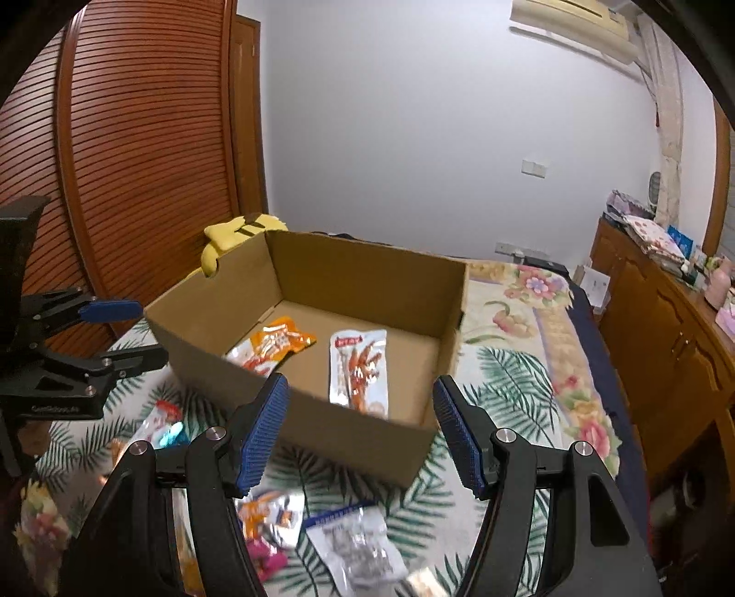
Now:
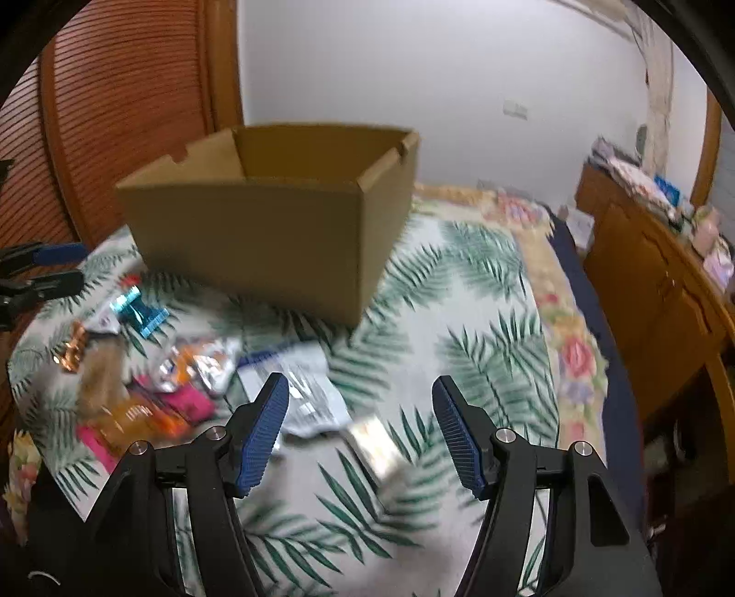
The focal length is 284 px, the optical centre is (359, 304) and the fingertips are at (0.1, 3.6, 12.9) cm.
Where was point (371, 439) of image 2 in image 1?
[422, 584]
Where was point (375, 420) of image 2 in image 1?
[426, 569]
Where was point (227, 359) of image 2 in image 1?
[293, 517]
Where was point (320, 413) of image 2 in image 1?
[384, 569]
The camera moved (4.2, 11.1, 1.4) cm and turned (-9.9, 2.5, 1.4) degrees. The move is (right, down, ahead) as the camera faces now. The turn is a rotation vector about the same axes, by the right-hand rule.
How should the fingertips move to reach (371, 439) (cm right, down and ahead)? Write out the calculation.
Match in image 1: (422, 584)
Lens distortion: too large to triangulate
Depth by eye ≈ 15.8 cm
Right of the camera ≈ 0.7 cm
Down from the camera ≈ 8.2 cm
From the fingertips = (right, down, depth) − fingertips = (0.7, 8.2, 15.8) − (0.1, 3.6, 12.9) = (0.6, 4.6, 2.9) cm
Between the fingers? no
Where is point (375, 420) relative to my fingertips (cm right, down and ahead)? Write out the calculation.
Match in image 1: (426, 569)
Lens distortion: too large to triangulate
Depth by eye ≈ 16.7 cm
Right of the camera ≈ 1.0 cm
Down from the camera ≈ 7.3 cm
From the fingertips = (right, down, depth) − fingertips = (1.0, 7.3, 16.7) − (0.1, 3.6, 12.9) = (0.9, 3.7, 3.8) cm
Between the fingers? no
